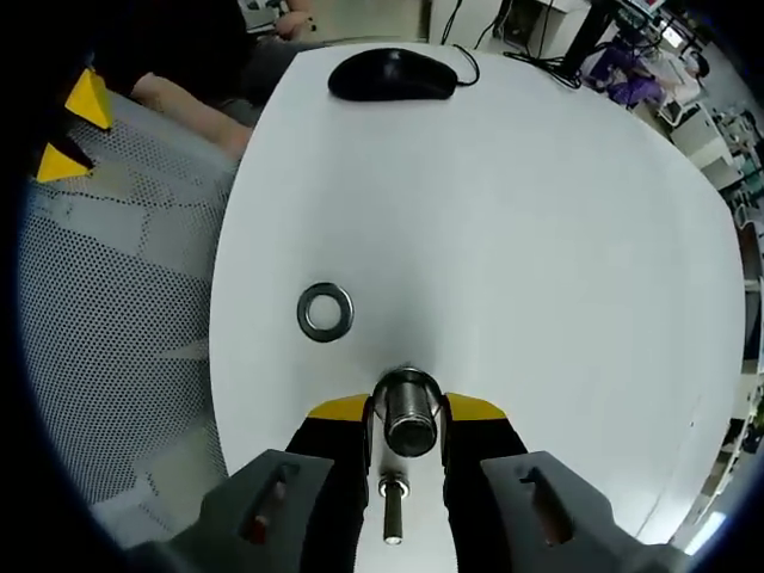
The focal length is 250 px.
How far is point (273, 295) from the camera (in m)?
0.151
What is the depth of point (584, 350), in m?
0.141
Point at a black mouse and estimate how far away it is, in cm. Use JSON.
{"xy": [383, 74], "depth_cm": 15.2}
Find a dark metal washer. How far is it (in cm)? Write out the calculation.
Position in the image: (322, 289)
Edge pixels: (325, 282), (325, 342)
Size in the image = 342 − 282 = 60 px
True size ≈ 3.6 cm
Distance = focal length × true size ÷ size in the image = 250 × 3.6 ÷ 60 = 15.0 cm
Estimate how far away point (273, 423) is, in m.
0.140
